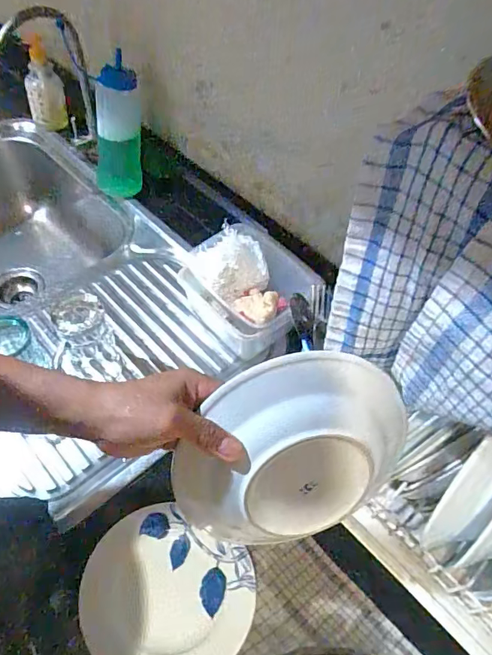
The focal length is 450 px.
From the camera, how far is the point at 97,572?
485 millimetres

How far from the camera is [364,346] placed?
37.5 cm

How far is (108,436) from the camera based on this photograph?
1.109ft

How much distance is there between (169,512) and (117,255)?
0.50m

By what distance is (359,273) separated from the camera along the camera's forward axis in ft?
1.08

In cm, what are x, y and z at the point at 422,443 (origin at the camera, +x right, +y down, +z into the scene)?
(18.4, 12.3, 47.7)

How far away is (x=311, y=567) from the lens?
516 millimetres

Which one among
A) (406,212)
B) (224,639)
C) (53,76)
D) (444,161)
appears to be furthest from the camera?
(53,76)

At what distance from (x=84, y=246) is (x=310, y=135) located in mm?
637

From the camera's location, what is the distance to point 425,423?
1.552ft

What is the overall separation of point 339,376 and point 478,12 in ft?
1.42

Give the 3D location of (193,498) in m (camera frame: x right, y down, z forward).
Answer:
(-0.049, 0.159, 0.403)

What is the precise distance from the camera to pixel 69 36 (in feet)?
2.69

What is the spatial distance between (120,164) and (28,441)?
0.59 m

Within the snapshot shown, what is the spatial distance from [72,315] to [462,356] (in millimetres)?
465

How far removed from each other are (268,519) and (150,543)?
0.19m

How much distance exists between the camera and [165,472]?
55.6 cm

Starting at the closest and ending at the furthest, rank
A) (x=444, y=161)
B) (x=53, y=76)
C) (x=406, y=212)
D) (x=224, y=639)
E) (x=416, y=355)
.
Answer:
(x=444, y=161)
(x=406, y=212)
(x=416, y=355)
(x=224, y=639)
(x=53, y=76)

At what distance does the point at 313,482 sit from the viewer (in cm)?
39.3

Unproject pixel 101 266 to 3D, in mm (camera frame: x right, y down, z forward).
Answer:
(-266, -108, 826)

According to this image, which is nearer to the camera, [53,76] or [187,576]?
[187,576]
